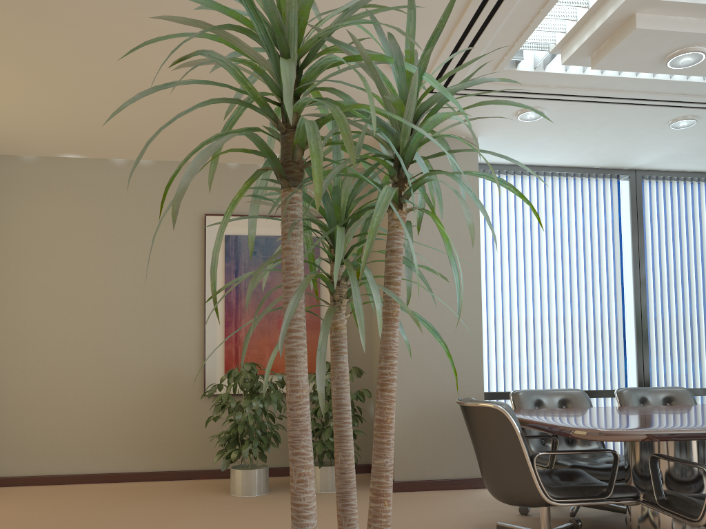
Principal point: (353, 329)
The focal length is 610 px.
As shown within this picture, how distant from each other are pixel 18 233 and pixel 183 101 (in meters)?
2.26

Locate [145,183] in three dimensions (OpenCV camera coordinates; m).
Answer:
(-1.98, -1.39, 5.81)

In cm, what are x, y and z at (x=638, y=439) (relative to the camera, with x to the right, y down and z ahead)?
(127, 49, 270)

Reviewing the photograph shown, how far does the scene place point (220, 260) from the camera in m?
5.85

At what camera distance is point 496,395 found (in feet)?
19.4

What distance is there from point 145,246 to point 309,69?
482cm

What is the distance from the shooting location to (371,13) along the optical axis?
1185 millimetres

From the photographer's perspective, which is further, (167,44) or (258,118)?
(258,118)

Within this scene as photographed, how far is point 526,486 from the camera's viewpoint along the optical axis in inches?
118

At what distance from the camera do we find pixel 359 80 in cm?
425

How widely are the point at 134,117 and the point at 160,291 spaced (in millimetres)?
1621

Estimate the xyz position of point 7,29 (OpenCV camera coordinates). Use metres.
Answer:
(-2.03, -1.76, 3.57)

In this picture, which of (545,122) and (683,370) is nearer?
(545,122)

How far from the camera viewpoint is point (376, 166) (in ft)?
4.34

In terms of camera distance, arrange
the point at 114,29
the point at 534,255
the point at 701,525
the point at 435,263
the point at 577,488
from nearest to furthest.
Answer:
1. the point at 701,525
2. the point at 577,488
3. the point at 114,29
4. the point at 435,263
5. the point at 534,255

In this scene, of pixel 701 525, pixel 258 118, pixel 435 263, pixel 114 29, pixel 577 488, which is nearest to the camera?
pixel 701 525

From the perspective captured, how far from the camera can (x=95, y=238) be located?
571 centimetres

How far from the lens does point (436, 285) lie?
5200mm

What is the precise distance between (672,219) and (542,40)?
352 cm

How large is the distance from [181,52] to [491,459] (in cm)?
310

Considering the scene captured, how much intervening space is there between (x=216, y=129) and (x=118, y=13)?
168cm

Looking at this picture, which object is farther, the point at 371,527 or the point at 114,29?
the point at 114,29

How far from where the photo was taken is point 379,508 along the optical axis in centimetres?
125
